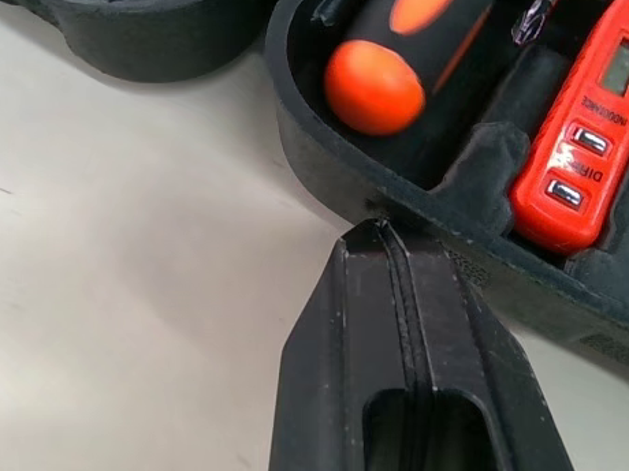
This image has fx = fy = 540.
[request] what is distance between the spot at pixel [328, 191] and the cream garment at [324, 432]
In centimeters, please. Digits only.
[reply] Not in the image
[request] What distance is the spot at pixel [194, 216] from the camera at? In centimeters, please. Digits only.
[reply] 10.9
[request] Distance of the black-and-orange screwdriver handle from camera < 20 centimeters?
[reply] Yep
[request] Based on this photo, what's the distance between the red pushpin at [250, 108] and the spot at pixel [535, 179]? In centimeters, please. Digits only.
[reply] Red pushpin not found
